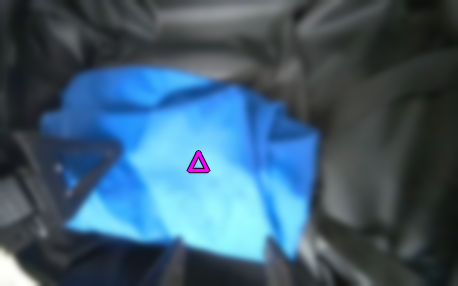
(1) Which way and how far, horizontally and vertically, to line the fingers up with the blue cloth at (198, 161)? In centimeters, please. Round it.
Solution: left by 2 cm; up by 1 cm
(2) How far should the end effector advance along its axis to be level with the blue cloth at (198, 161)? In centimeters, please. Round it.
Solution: 7 cm
